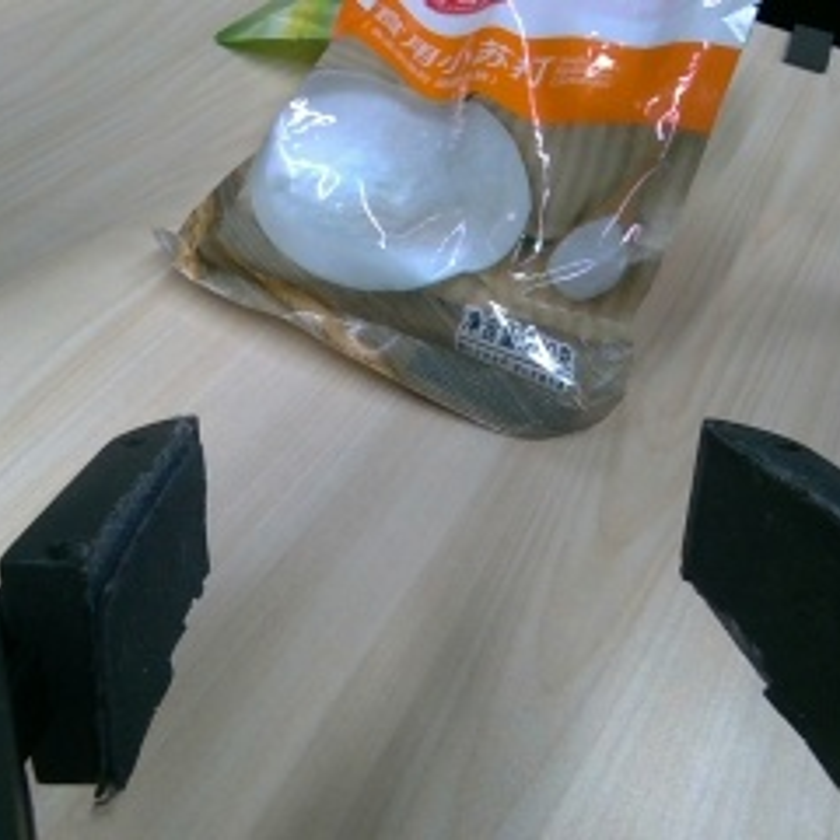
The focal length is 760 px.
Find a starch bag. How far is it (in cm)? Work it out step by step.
Position in the image: (439, 222)
Endpoints: (290, 98), (670, 231)
Apparent size = √((670 - 290)² + (231 - 98)²) = 403 px
True size ≈ 12.1 cm
Distance from the camera = focal length · true size / apparent size = 760 · 12.1 / 403 = 22.8 cm
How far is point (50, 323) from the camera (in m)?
0.227
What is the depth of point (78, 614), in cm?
6.7
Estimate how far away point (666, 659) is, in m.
0.179
